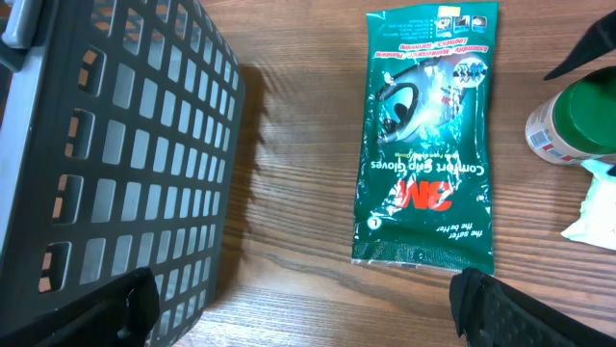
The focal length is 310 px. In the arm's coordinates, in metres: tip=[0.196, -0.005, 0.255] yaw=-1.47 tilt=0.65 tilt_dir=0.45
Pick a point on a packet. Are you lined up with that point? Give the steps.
Packet: at (424, 189)
Where the gripper would land, going straight down: (365, 239)
Offset right in the picture ≈ 0.063 m
Offset up in the picture ≈ 0.053 m
Picture right, in the arm's axes = (cos(yaw), sin(yaw)) = (cos(-1.47), sin(-1.47)) = (0.101, -0.995)
Picture up, in the arm's axes = (-sin(yaw), cos(yaw)) = (0.995, 0.101)
Move = offset right × picture right + offset up × picture up = 0.063 × (0.101, -0.995) + 0.053 × (0.995, 0.101) = (0.059, -0.057) m
Goal = tip + move = (0.196, -0.005) + (0.059, -0.057) = (0.255, -0.062) m
Length of the move = √(0.059² + (-0.057)²) = 0.082 m
Lined up (within 0.02 m)? 0.082 ≥ 0.02, so no
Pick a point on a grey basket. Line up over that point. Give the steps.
Grey basket: at (120, 158)
Where the gripper would land, going straight down: (365, 239)
Offset right in the picture ≈ -0.140 m
Offset up in the picture ≈ 0.057 m
Picture right, in the arm's axes = (cos(yaw), sin(yaw)) = (cos(-1.47), sin(-1.47)) = (0.101, -0.995)
Picture up, in the arm's axes = (-sin(yaw), cos(yaw)) = (0.995, 0.101)
Move = offset right × picture right + offset up × picture up = -0.140 × (0.101, -0.995) + 0.057 × (0.995, 0.101) = (0.043, 0.145) m
Goal = tip + move = (0.196, -0.005) + (0.043, 0.145) = (0.239, 0.140) m
Length of the move = √(0.043² + 0.145²) = 0.151 m
Lined up to begin with (within 0.02 m)? 0.151 ≥ 0.02, so no
